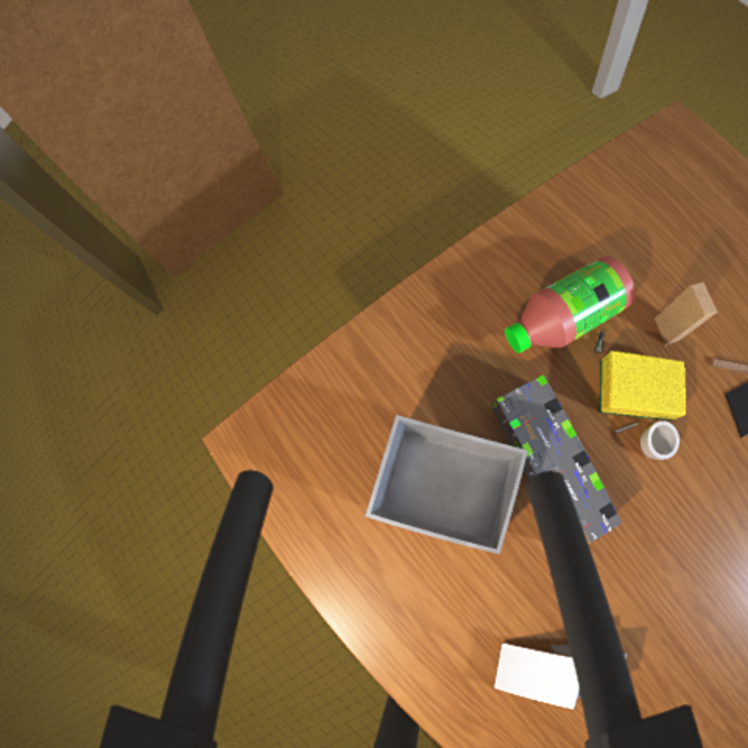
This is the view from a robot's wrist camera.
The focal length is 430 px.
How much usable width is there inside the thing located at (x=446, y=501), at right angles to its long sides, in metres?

0.087

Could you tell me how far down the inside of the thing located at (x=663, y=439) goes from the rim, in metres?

0.019

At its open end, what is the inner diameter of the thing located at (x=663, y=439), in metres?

0.034

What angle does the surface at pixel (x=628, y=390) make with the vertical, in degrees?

90

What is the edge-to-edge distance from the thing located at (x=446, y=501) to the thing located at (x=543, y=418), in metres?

0.006

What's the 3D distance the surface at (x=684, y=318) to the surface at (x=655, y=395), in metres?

0.094

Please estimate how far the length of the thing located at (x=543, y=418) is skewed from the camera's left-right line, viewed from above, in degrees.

65

